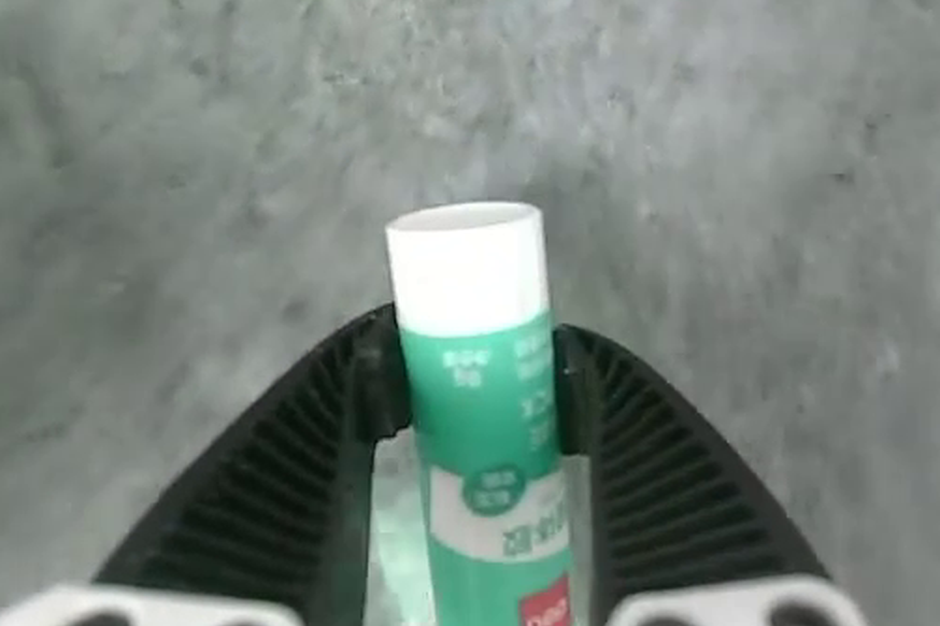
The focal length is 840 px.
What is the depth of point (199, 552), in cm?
8.2
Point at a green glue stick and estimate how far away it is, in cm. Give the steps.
Position in the image: (490, 447)
Endpoints: (417, 437), (558, 423)
Size in the image = sqrt((558 - 417)^2 + (437 - 423)^2) = 142 px
Physical size: about 2.0 cm
Distance from the camera = focal length * physical size / size in the image = 840 * 2.0 / 142 = 11.8 cm
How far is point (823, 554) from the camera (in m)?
0.164
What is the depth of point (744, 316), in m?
0.155
